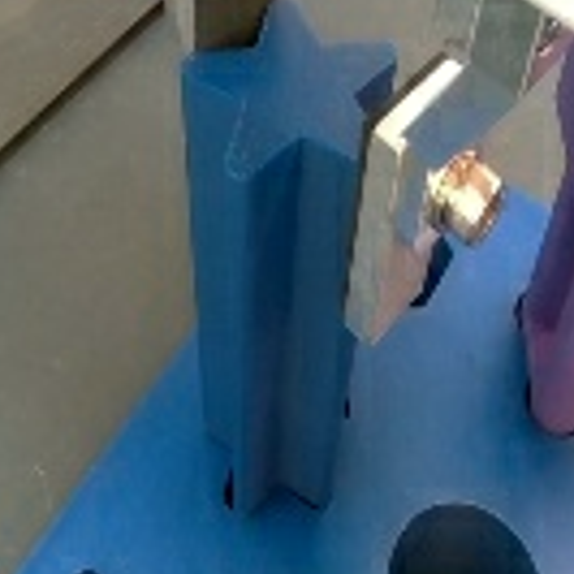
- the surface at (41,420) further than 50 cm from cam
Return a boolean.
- False
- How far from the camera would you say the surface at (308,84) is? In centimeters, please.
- ~14.0 cm
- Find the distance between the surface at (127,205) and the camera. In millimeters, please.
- ~330 mm
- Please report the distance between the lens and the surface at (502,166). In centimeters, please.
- ~33.9 cm
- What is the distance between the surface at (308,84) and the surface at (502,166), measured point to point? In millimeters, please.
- ~224 mm
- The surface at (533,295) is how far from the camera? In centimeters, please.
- ~21.9 cm
